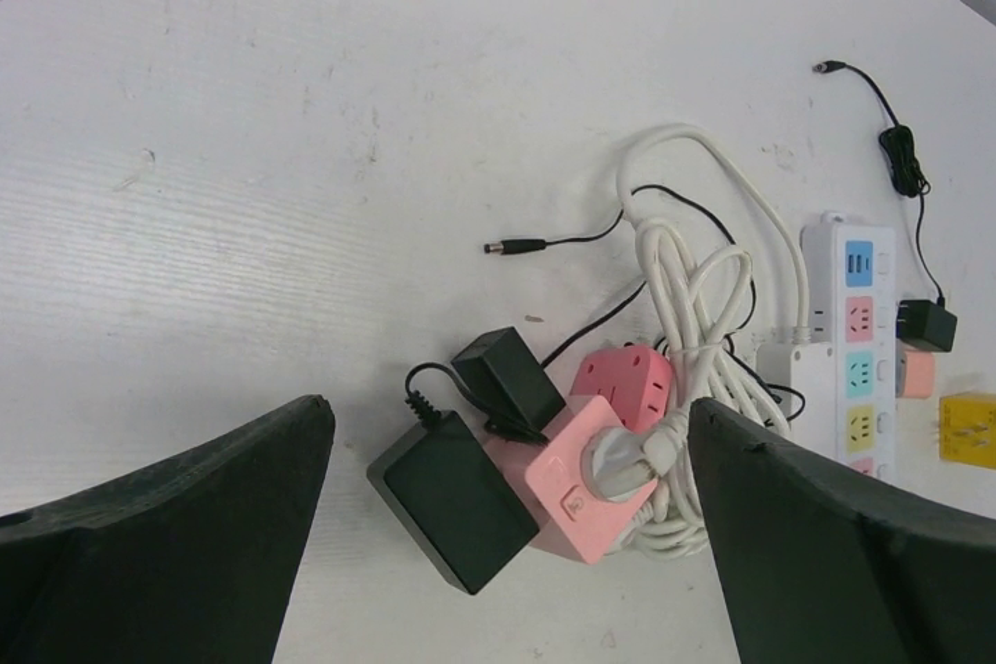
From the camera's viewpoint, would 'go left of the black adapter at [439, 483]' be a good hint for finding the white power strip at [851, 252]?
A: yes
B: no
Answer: B
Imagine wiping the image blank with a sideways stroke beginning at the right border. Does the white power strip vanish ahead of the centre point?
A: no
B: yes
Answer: B
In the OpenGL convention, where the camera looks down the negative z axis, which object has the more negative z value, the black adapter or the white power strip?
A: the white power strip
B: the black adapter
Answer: A
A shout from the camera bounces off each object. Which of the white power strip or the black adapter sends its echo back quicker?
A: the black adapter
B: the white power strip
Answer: A
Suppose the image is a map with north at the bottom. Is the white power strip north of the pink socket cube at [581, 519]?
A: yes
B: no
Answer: B
